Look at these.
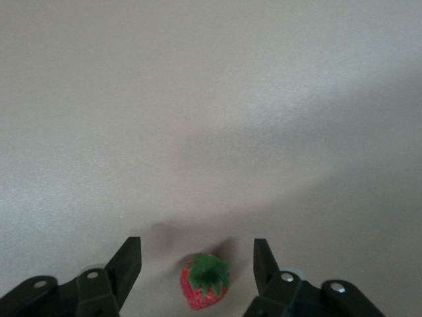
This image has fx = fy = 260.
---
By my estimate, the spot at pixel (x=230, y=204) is 7 in from the camera.
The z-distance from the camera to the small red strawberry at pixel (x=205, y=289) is 6 in.
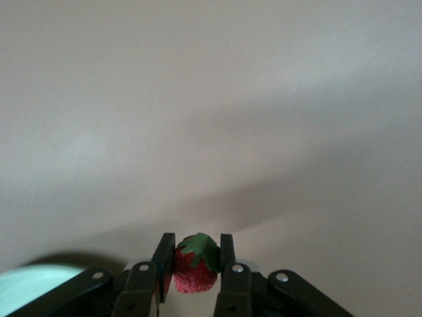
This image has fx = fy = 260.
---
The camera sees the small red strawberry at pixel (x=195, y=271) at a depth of 6 in.
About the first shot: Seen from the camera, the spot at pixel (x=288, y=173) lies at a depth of 7 in.
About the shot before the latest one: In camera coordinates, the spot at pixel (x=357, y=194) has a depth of 7 in.
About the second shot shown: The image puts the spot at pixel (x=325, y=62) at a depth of 9 in.
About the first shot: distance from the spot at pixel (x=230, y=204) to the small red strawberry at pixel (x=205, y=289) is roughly 2 in
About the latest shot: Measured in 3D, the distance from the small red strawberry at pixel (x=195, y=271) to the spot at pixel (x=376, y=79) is 9 in.
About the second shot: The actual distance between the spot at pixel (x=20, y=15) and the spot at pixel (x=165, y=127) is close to 6 in.
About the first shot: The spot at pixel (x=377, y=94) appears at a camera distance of 8 in.
